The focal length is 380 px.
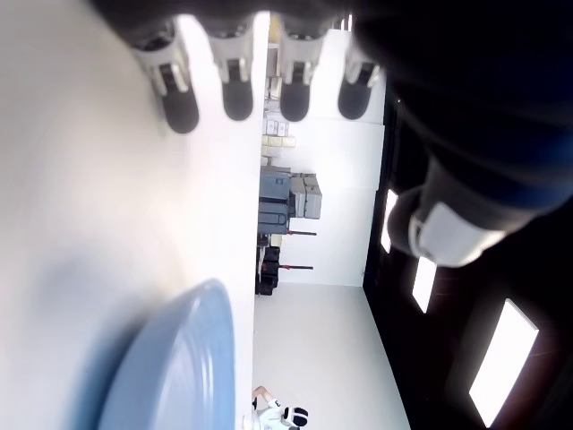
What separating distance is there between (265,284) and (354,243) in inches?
48.87

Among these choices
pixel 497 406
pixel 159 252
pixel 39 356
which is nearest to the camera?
pixel 39 356

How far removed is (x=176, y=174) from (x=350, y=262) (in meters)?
4.776

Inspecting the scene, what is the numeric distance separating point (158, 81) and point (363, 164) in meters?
4.559

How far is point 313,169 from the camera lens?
4.559 m

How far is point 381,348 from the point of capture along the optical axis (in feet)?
12.304

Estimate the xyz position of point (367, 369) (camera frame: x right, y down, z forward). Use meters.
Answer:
(0.835, 1.533, 3.468)

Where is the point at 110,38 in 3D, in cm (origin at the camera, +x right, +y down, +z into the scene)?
(-4.2, -4.3, 7.4)

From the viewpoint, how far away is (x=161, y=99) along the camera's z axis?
117 millimetres

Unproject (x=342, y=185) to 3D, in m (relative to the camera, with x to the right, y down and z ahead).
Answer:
(0.710, -0.383, 4.575)

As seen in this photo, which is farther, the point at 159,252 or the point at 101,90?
the point at 159,252

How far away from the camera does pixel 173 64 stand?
0.296 ft

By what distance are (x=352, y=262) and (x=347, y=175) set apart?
3.701ft

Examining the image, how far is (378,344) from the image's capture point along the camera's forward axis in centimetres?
379.9

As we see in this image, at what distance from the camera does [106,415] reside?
0.068 metres

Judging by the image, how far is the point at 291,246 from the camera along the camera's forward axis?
4.783m

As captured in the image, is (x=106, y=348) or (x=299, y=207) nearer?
(x=106, y=348)

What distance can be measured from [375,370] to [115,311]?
3.804m

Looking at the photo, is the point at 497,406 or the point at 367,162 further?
the point at 367,162

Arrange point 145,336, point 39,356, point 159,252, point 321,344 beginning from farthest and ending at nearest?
1. point 321,344
2. point 159,252
3. point 145,336
4. point 39,356

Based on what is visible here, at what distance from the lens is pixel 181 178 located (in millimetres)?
159

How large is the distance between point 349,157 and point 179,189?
4.466 m

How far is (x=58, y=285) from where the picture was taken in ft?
0.217
